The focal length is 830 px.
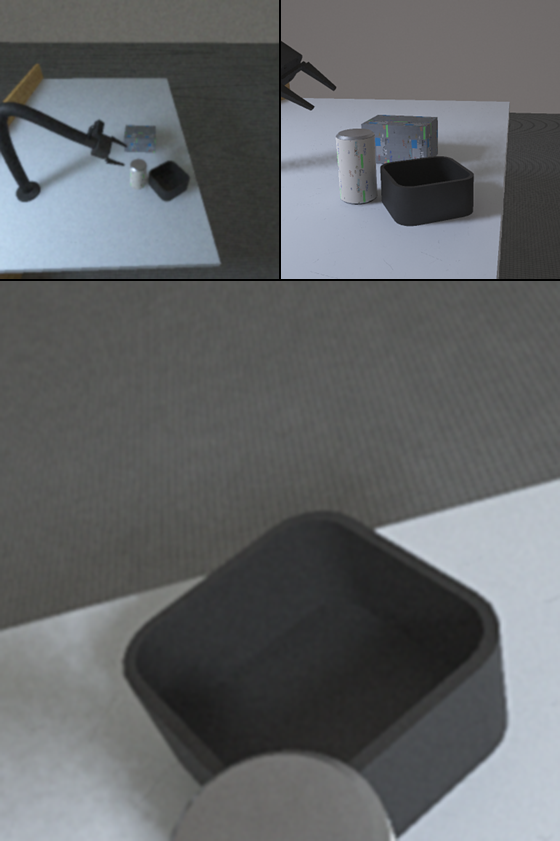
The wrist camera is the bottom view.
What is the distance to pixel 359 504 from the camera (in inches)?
66.46

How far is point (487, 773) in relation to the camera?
35.6cm

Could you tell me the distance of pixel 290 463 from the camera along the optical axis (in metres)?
1.845

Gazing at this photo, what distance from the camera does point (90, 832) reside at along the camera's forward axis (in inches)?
15.18

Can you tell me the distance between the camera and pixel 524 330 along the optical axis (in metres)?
1.964

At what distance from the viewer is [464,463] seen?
1693mm
